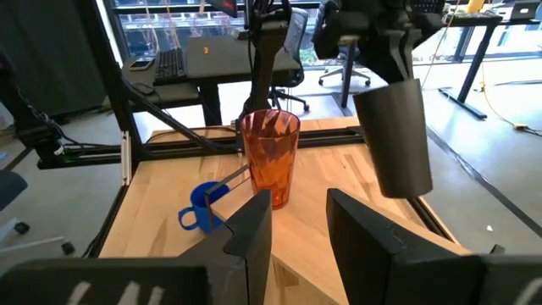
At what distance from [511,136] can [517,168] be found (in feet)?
1.953

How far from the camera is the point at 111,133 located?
2653 millimetres

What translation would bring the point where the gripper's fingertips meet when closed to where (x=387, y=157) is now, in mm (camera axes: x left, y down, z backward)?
(-122, -13, -220)

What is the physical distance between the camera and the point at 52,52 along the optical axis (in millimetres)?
2453

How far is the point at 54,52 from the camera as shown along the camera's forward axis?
8.069 feet

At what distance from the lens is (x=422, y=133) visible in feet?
1.046

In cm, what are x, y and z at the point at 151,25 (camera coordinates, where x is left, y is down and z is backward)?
(159.2, -160.9, -345.6)

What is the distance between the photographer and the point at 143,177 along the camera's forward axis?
78.7cm

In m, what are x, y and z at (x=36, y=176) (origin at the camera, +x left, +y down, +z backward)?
(1.865, 0.184, -2.112)

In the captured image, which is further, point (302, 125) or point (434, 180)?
point (434, 180)

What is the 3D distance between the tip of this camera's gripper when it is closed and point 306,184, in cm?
43.3

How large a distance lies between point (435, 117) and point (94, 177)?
3394 mm

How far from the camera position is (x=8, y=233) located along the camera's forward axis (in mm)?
1610

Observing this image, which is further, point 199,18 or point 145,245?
point 199,18

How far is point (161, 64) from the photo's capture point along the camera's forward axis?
51.59 inches

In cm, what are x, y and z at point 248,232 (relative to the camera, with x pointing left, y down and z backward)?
(0.7, 2.0, -6.8)

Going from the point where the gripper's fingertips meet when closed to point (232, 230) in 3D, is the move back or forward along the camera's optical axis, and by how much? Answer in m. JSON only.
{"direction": "back", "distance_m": 0.039}

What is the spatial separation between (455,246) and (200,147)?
70.5cm

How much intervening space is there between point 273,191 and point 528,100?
4.423m

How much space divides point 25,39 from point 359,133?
9.686ft

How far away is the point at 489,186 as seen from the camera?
6.913 ft

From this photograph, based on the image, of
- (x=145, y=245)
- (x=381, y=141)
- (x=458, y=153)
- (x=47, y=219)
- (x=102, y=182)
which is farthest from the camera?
(x=458, y=153)

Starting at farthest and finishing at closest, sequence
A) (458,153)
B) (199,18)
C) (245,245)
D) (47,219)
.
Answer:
(199,18)
(458,153)
(47,219)
(245,245)

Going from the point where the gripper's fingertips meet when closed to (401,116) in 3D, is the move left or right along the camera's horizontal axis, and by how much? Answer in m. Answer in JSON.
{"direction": "right", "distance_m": 0.130}

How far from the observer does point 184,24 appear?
137.02 inches

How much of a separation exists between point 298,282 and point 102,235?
1.479 feet

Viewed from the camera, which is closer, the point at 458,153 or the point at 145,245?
the point at 145,245
